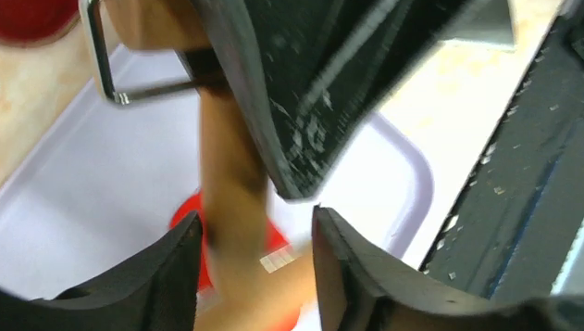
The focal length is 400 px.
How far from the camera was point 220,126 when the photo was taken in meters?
0.110

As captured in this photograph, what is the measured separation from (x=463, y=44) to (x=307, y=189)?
25.4 cm

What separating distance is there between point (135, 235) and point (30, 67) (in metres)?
0.106

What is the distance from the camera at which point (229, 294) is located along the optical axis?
155mm

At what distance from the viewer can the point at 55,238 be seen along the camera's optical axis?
0.667 feet

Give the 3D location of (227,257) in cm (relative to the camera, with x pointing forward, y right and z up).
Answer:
(14.6, -2.4, -3.4)

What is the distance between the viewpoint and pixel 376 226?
281mm

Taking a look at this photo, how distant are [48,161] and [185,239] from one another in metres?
0.132

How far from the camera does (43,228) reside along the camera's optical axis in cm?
20.1

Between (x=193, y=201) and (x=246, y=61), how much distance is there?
0.169 m

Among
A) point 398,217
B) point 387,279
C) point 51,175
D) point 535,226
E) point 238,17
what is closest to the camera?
point 238,17

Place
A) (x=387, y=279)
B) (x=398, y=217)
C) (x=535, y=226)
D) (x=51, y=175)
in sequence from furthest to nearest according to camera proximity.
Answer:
(x=535, y=226), (x=398, y=217), (x=51, y=175), (x=387, y=279)

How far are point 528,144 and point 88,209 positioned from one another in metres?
0.329

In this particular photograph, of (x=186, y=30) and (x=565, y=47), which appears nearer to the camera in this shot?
(x=186, y=30)

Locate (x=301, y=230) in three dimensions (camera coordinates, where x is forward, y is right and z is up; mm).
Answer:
(257, 5, -41)

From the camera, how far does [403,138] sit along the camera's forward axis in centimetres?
28.3

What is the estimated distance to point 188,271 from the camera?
0.400 feet

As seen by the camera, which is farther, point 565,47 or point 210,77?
point 565,47

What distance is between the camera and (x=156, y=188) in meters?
0.223

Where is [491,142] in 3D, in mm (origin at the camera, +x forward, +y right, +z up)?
(325, 156, 18)

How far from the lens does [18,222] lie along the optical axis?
19.7cm

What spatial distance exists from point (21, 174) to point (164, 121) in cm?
7.8

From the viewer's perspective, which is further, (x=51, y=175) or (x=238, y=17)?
(x=51, y=175)
